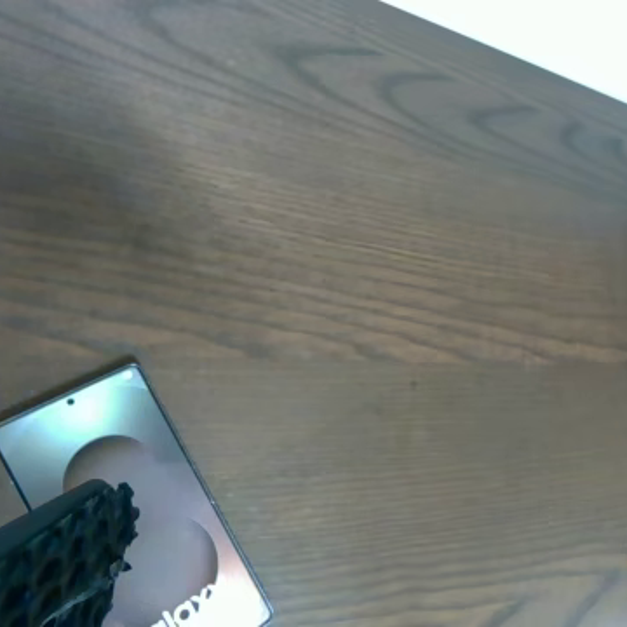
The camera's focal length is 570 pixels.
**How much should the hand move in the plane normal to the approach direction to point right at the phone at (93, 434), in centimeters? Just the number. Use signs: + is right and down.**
[-15.2, 11.3]

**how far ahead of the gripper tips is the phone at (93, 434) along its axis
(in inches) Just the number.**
6.5

